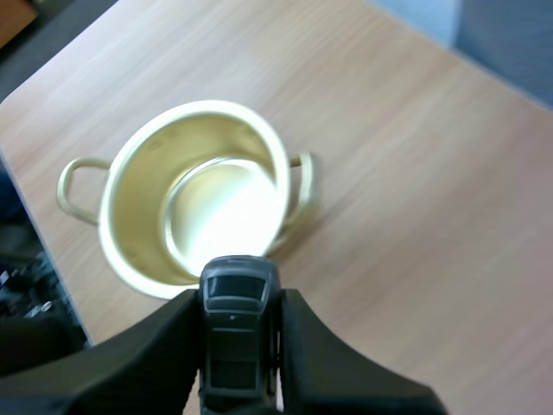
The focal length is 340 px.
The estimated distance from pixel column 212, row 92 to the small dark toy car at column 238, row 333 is 34cm.
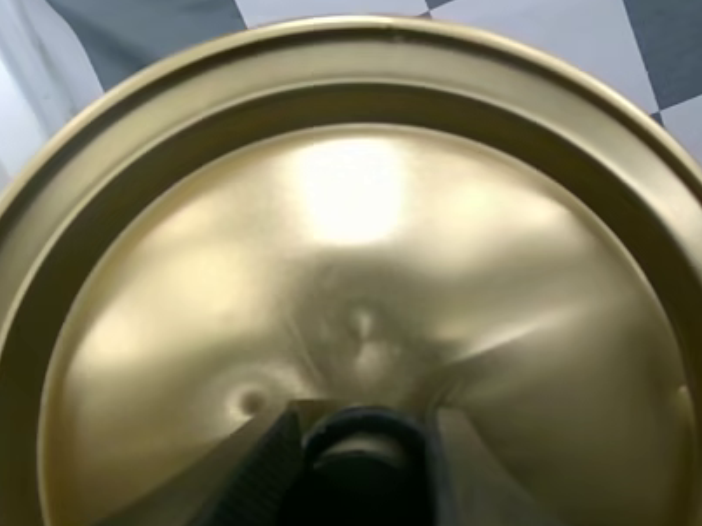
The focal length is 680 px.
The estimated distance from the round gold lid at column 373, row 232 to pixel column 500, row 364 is 4cm.
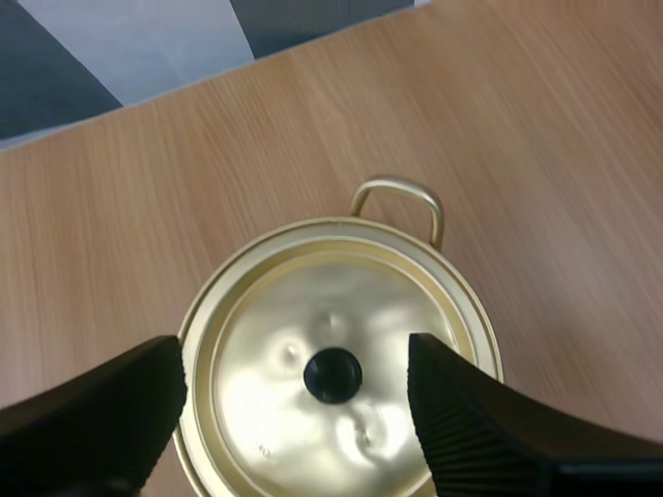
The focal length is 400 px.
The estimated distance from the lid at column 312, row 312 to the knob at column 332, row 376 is 5cm.
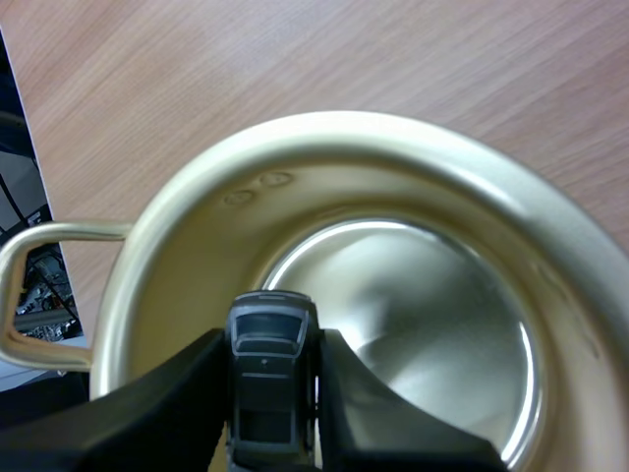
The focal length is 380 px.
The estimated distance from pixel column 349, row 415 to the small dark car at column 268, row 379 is 4cm.
